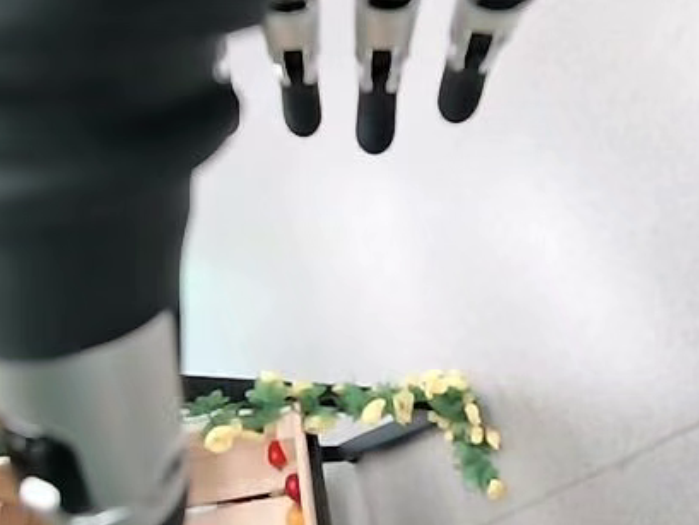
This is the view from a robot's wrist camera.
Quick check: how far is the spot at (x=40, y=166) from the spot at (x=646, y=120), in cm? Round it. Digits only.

76

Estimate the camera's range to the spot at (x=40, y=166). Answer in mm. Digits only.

58

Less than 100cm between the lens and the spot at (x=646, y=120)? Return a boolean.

True

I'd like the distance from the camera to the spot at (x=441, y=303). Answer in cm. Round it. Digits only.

86

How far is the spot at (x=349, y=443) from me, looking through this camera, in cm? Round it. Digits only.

89

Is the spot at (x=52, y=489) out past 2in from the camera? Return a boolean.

True

